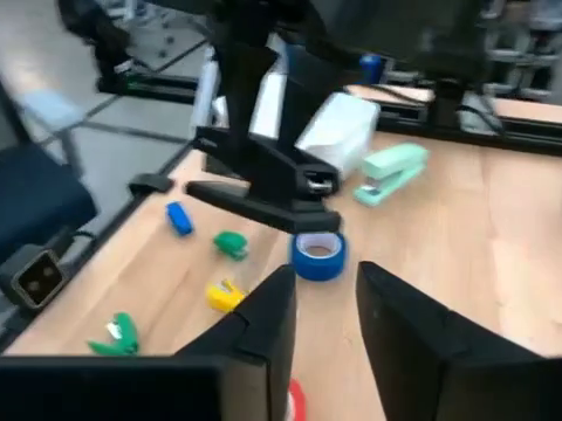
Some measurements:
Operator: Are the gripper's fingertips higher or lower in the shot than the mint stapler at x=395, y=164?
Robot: lower
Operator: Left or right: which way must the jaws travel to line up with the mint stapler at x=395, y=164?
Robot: right
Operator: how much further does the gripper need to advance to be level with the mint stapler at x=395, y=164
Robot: 36.1cm
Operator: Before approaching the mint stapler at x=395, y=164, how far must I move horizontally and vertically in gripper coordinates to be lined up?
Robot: right by 11.9cm, down by 5.1cm
